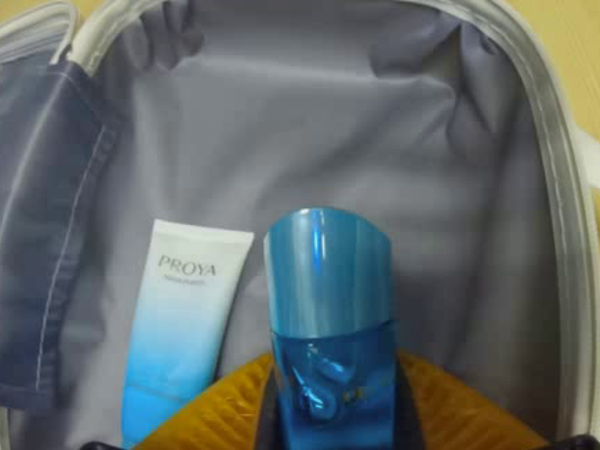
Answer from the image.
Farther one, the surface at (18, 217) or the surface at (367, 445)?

The surface at (18, 217).

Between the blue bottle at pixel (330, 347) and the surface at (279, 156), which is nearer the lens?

The blue bottle at pixel (330, 347).

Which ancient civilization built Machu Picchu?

The Inca

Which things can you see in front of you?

Blue bottle, squeeze tube, open grey-lined case, orange gripper fingers

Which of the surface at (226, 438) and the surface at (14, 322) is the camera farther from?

The surface at (14, 322).

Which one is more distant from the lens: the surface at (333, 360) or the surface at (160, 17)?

The surface at (160, 17).

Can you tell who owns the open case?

Can't tell from the photo

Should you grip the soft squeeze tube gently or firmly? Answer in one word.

Gently

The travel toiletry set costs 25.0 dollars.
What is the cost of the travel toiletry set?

The travel toiletry set costs 25.0 dollars.

